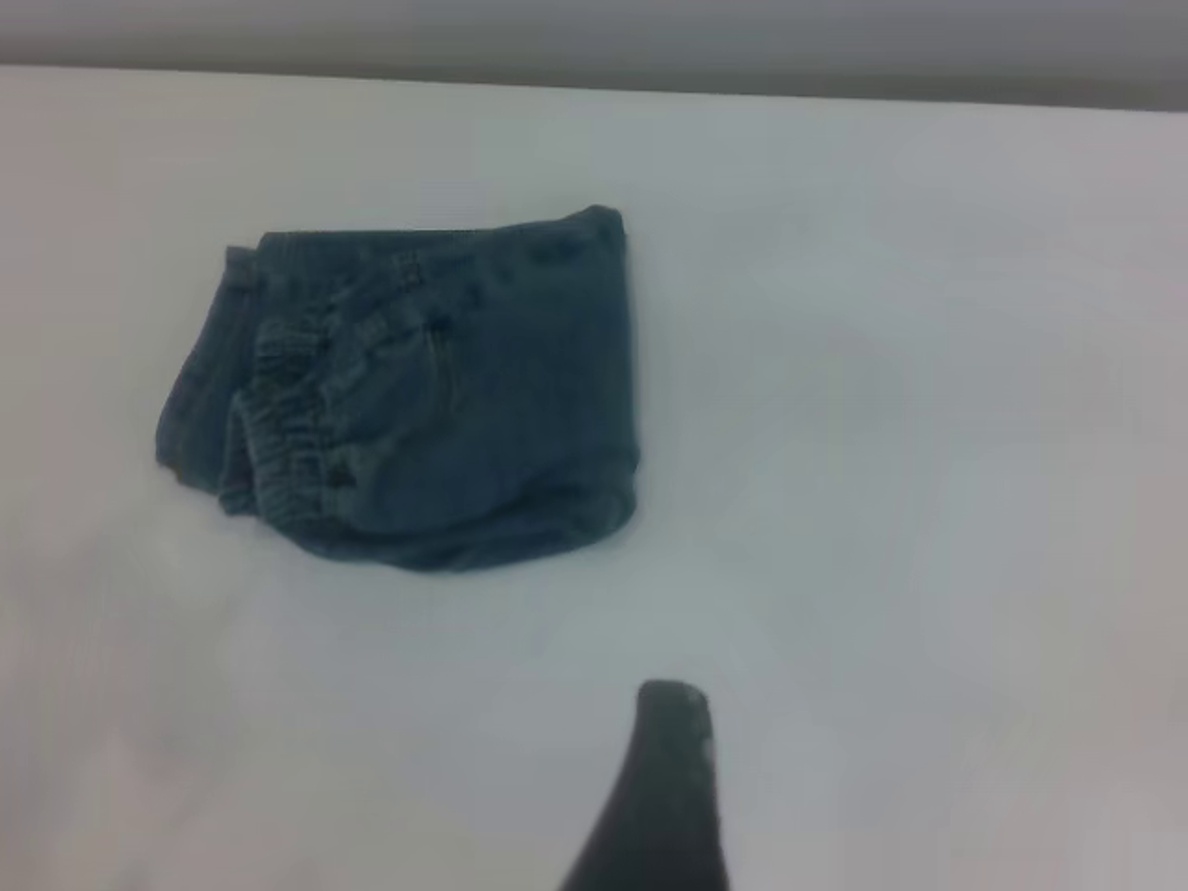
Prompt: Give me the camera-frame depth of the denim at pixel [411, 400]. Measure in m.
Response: 0.647 meters, roughly.

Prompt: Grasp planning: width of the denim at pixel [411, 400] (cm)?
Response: I'd say 28.5 centimeters.

